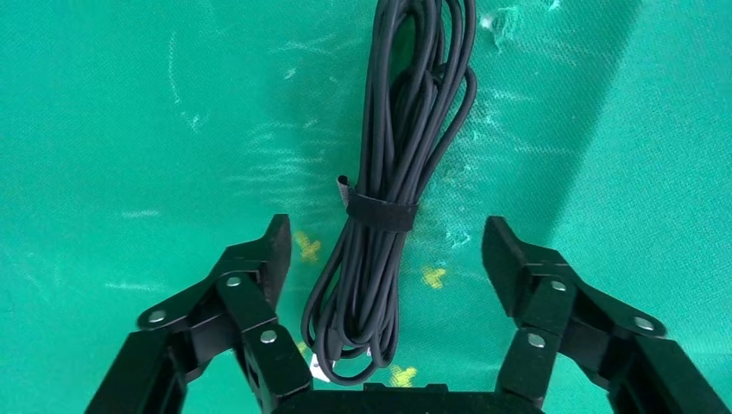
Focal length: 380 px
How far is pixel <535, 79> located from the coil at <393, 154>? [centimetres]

7.1 centimetres

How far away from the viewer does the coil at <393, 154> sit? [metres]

0.141 metres

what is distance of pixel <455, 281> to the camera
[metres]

0.183 metres

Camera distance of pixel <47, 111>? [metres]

0.168 metres

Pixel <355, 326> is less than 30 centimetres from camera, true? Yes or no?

yes

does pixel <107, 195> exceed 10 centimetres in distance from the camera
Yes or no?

yes

